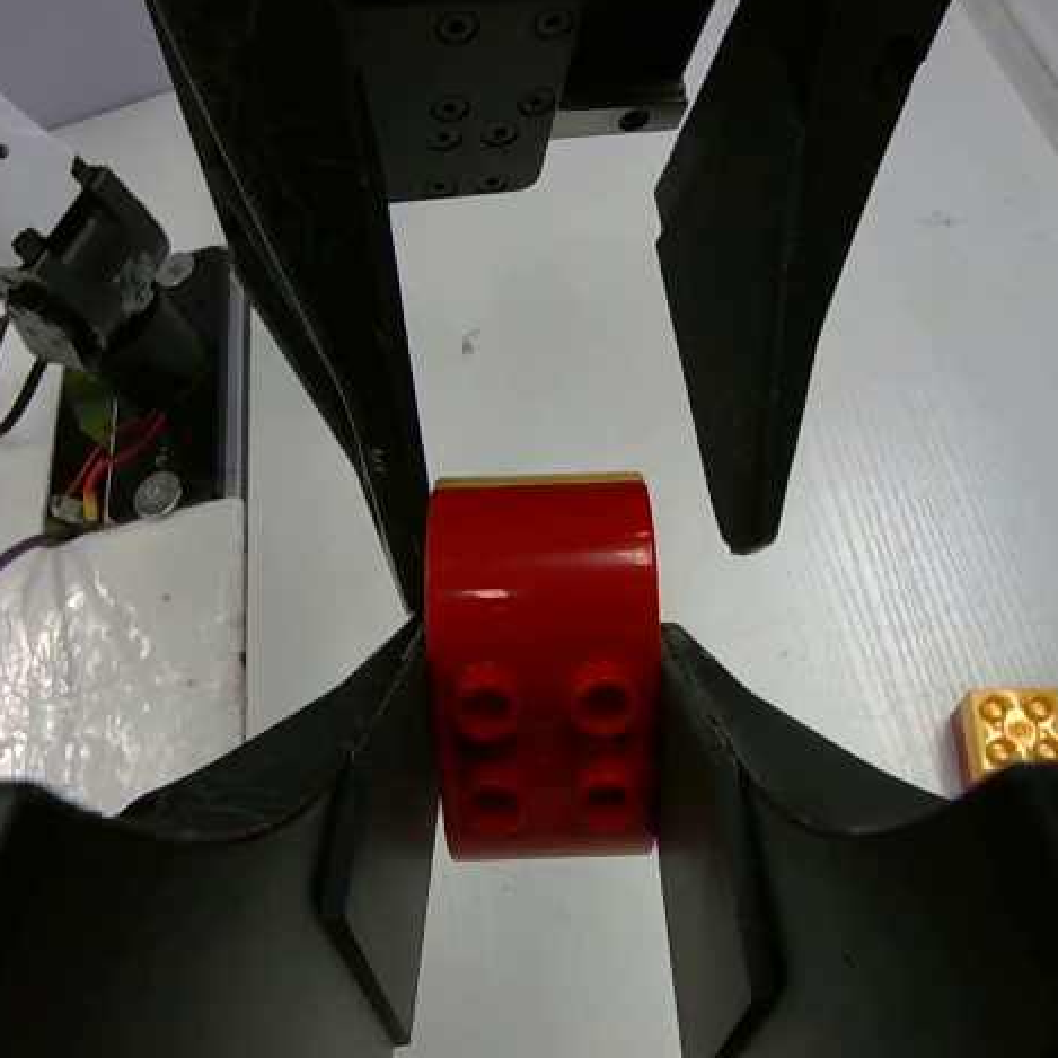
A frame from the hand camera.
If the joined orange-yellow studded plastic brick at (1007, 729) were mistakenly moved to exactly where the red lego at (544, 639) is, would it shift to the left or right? left
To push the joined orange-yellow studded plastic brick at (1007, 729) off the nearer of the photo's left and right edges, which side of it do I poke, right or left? left
